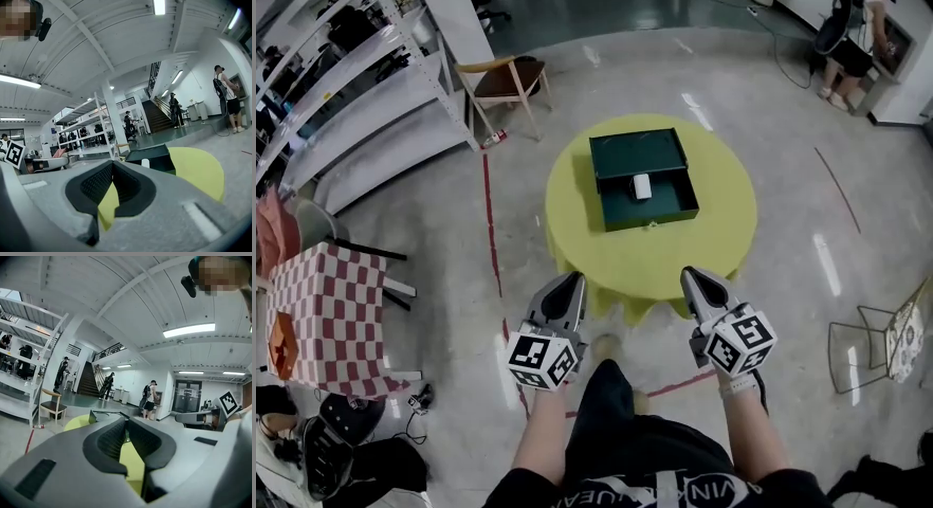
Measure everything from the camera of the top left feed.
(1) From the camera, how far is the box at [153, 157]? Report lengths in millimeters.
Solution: That's 360 millimeters.
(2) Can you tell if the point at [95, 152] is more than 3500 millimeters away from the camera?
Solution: nope
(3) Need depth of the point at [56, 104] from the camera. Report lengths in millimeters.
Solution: About 2464 millimeters.
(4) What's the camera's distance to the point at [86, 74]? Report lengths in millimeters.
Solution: Roughly 1861 millimeters.
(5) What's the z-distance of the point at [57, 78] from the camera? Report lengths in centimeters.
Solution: 136.7 centimeters or so.
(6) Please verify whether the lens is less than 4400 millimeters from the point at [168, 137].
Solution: yep
